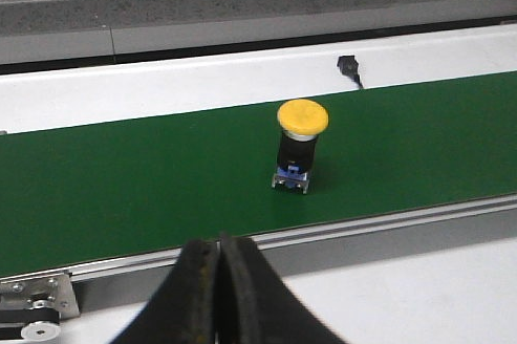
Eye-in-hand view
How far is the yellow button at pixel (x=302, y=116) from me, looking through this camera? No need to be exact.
About 36 centimetres from the camera.

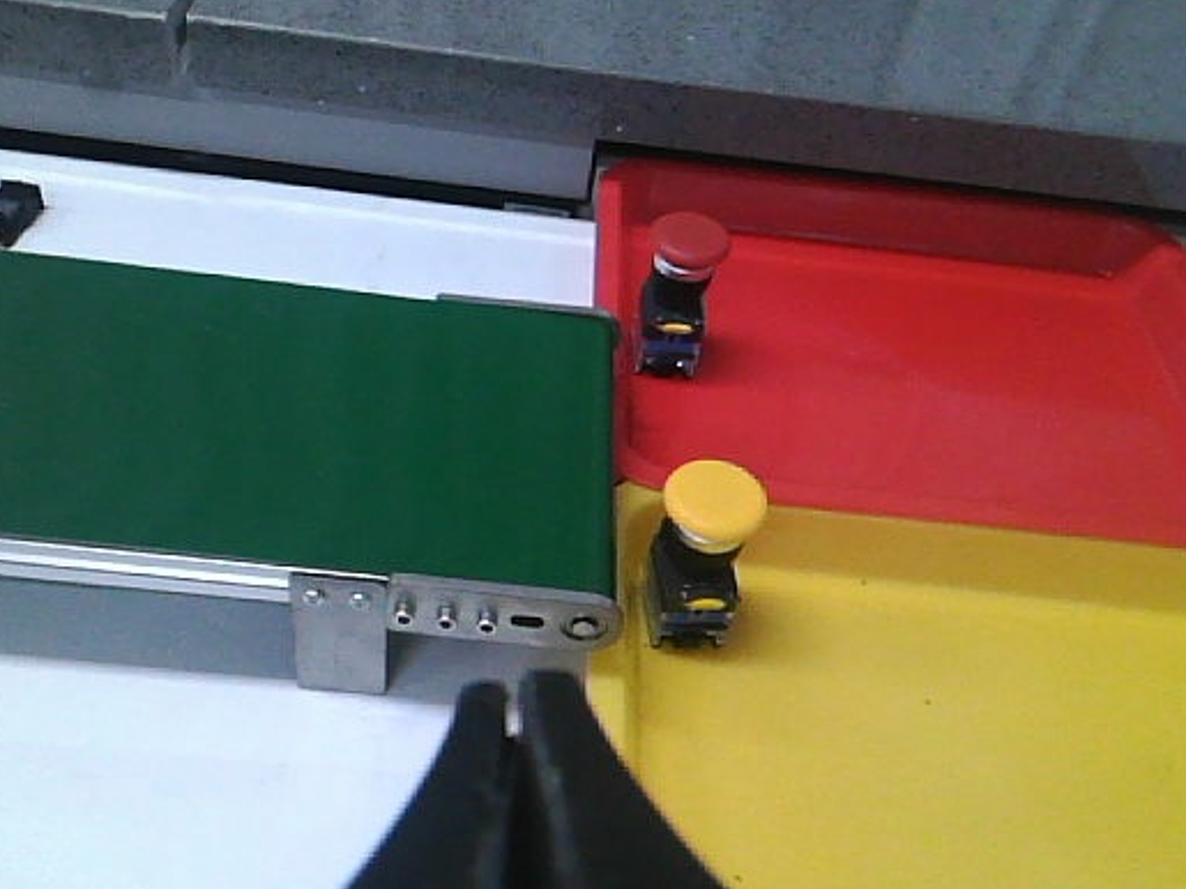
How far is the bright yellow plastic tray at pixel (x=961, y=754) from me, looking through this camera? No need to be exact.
About 43 centimetres from the camera.

